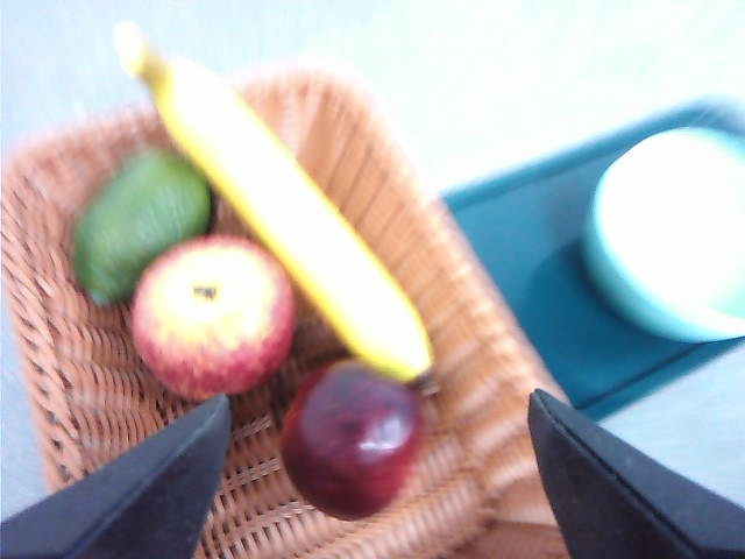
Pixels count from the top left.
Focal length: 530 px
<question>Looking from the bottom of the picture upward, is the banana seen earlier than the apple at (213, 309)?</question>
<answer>no</answer>
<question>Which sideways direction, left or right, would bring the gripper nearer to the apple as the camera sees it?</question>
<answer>left</answer>
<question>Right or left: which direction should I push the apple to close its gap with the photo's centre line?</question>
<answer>right</answer>
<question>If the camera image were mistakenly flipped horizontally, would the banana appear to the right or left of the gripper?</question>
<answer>right</answer>
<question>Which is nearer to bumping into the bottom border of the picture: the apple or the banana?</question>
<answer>the apple</answer>
